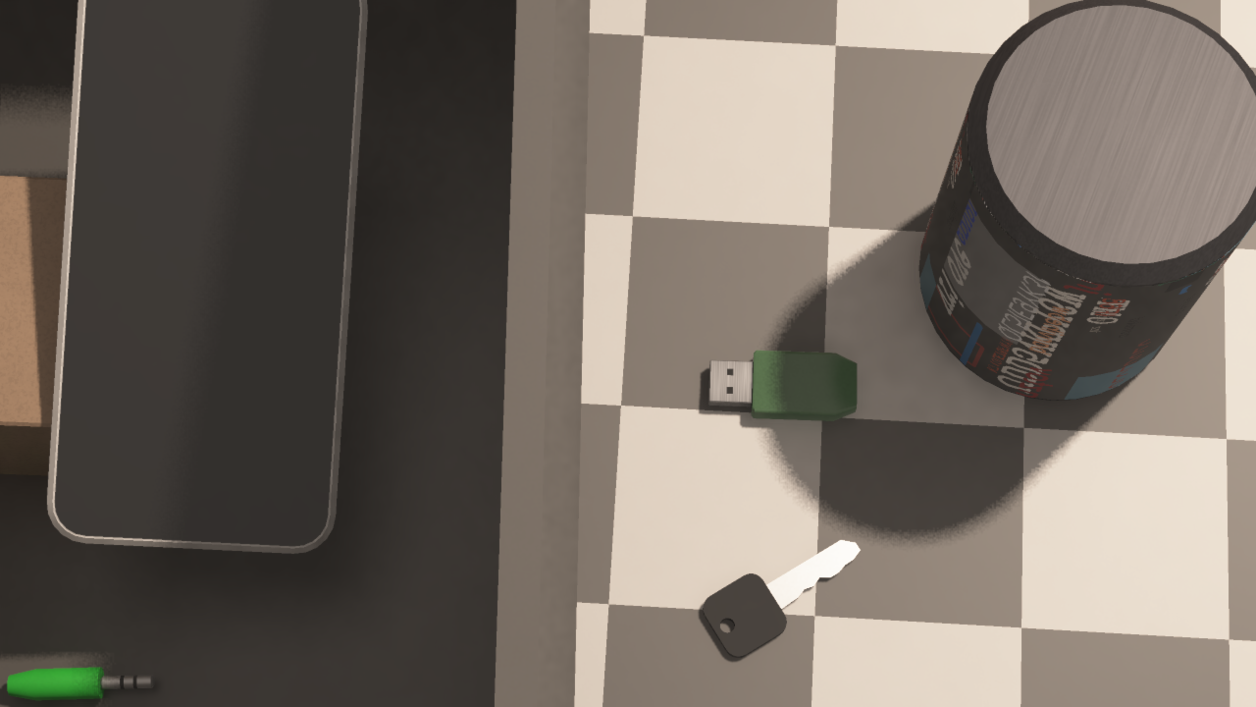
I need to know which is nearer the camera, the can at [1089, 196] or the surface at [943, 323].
The can at [1089, 196]
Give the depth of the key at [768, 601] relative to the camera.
Approximately 0.638 meters
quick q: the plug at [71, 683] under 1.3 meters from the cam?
Yes
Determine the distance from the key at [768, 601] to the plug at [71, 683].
Approximately 0.187 meters
